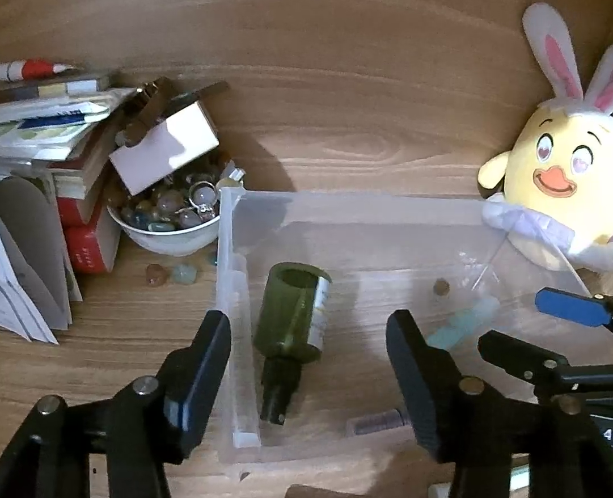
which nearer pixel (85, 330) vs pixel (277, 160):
pixel (85, 330)
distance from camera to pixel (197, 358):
0.091 m
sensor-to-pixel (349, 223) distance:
0.248 m
